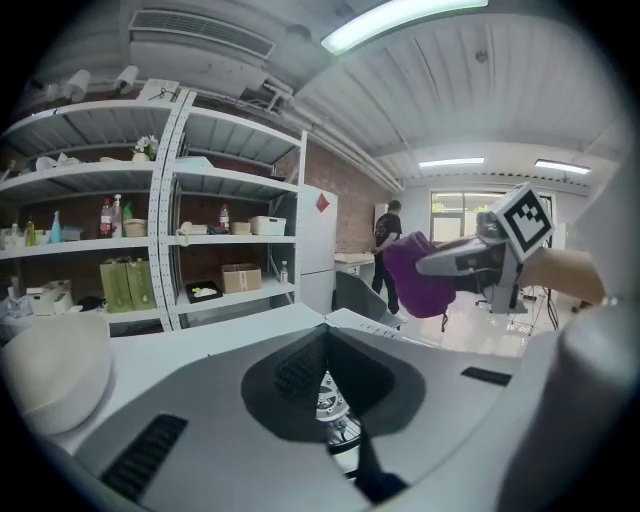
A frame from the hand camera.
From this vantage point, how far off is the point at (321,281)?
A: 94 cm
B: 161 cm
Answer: B
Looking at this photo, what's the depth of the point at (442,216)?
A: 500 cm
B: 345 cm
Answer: B
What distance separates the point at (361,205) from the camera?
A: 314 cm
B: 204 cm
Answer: A
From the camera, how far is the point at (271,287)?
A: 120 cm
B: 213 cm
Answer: A
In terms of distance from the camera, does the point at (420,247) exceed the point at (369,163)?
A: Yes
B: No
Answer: B
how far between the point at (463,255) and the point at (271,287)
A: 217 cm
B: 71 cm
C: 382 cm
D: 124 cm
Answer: D
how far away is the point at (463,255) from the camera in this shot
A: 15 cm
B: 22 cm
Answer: A
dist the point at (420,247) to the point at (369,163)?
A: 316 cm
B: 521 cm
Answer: A
